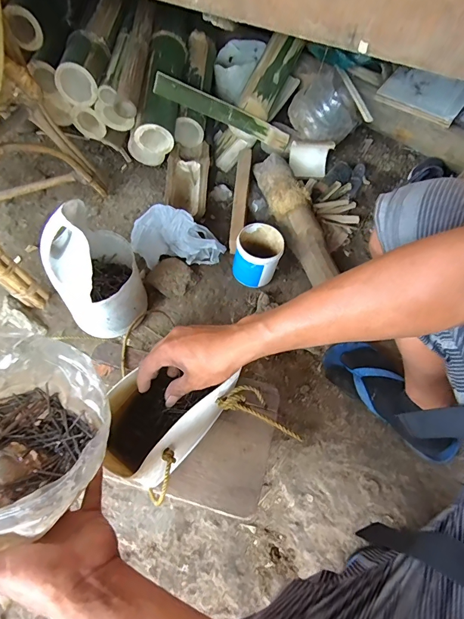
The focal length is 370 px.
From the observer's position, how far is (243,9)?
54.1 cm

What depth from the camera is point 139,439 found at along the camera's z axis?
513 mm

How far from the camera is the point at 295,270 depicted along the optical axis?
2.783ft

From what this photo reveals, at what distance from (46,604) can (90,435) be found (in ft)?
0.47

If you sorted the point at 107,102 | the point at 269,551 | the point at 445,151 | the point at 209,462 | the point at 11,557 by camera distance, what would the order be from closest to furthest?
the point at 11,557
the point at 209,462
the point at 269,551
the point at 107,102
the point at 445,151

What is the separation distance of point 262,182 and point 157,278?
0.36 meters

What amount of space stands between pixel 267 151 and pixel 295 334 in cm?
82.6

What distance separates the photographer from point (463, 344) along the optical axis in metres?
0.38

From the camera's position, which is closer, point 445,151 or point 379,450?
point 379,450

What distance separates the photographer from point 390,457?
2.150ft

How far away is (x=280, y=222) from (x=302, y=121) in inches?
12.47

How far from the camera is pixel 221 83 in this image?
3.517 feet

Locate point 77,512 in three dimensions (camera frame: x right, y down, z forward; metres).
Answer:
(-0.148, 0.195, 0.352)

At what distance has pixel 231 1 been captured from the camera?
539mm

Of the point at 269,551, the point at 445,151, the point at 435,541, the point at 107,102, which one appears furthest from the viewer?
the point at 445,151

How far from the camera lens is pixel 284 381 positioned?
0.74 meters

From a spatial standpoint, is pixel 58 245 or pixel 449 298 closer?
pixel 449 298

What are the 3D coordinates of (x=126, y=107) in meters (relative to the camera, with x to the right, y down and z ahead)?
(-0.229, -0.436, 0.793)

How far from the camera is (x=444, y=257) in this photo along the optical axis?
0.29m

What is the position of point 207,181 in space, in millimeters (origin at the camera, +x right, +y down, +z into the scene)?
(-62, -328, 942)

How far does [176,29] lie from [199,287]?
2.374 ft

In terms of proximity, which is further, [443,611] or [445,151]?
[445,151]

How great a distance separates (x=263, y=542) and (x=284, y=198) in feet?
2.28
